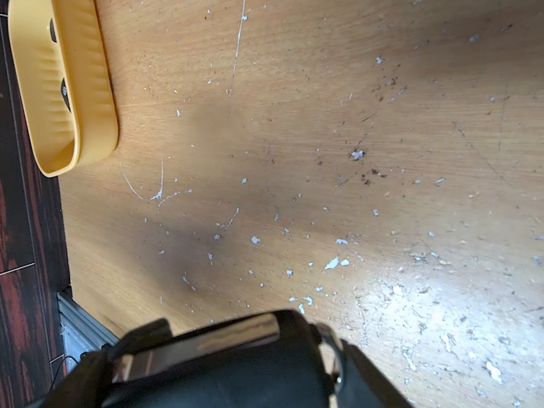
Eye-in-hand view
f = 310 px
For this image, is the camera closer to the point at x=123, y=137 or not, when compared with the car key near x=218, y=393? No
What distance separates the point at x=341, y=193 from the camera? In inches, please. 9.5 inches
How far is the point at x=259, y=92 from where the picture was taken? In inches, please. 10.2 inches
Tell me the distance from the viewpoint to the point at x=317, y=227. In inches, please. 10.1 inches
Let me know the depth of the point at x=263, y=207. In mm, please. 280 millimetres
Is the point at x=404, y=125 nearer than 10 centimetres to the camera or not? No
